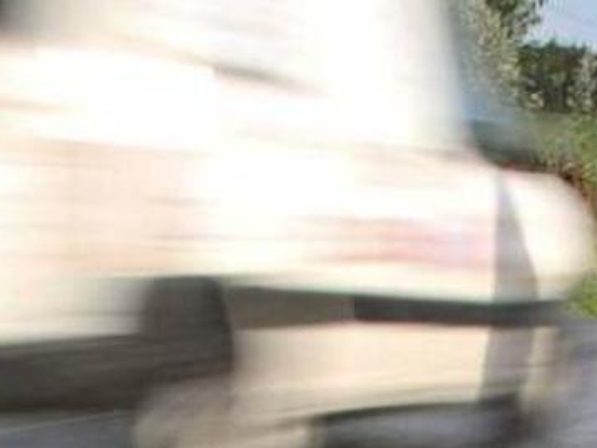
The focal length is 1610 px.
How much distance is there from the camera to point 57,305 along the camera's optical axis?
176 inches

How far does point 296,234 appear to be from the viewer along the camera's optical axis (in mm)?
5310

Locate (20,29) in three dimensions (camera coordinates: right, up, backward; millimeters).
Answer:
(-761, 536, -4433)

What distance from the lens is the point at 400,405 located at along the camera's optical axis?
6256 millimetres

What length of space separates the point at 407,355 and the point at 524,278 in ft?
3.31

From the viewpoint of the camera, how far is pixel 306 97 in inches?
216

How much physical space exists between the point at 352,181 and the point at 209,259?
96cm

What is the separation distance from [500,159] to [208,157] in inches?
92.0

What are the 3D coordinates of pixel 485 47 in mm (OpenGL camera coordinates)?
(877, 825, -7483)

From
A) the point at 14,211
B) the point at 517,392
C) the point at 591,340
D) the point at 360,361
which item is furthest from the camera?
the point at 591,340

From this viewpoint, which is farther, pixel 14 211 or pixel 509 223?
pixel 509 223

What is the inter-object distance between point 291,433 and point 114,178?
147cm

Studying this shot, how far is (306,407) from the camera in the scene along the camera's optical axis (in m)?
5.59

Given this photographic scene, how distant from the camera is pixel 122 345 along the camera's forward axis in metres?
4.67

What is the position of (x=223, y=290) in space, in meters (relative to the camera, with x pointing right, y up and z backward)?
(-0.23, -0.20, -4.98)

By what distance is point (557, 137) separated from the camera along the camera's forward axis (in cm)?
1618

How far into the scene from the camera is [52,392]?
15.3 ft

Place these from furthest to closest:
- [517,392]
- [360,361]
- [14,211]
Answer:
[517,392] → [360,361] → [14,211]

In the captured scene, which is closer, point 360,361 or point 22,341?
point 22,341

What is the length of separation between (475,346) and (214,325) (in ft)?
6.21

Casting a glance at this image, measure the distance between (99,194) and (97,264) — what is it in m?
0.20

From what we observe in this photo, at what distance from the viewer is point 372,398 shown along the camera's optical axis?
599 cm
